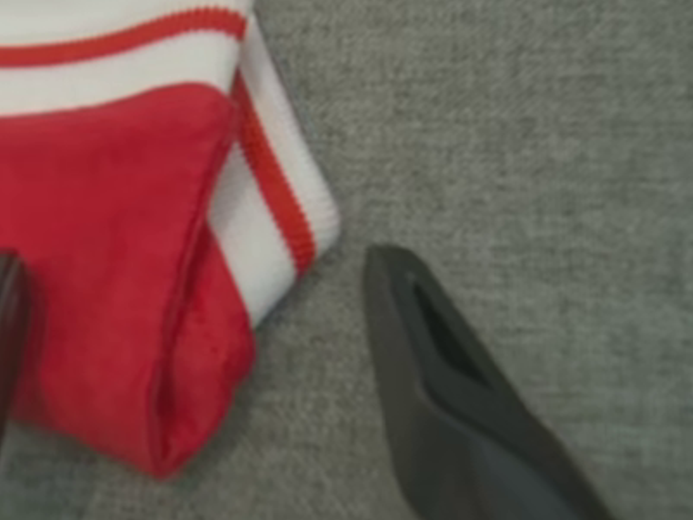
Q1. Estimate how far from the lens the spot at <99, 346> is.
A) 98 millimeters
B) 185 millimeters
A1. A)

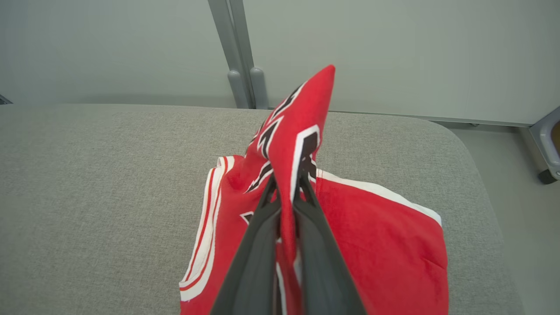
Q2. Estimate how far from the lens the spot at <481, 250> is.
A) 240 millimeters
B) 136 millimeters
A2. A)

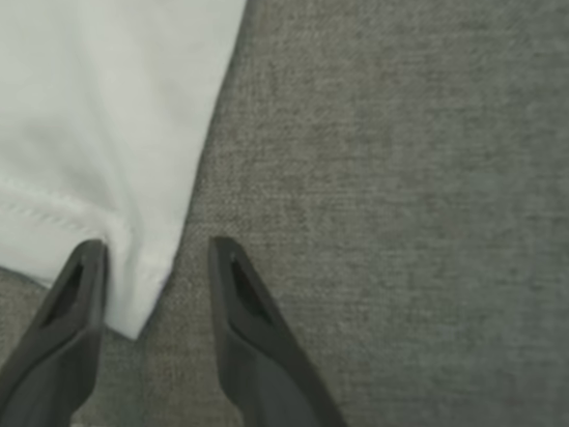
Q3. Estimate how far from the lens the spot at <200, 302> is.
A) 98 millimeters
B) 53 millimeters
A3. A)

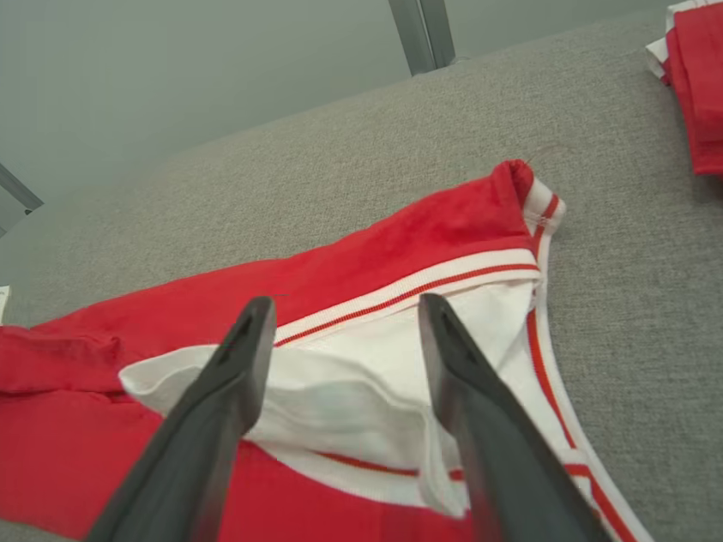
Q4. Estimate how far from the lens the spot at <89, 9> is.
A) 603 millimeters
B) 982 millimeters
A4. A)

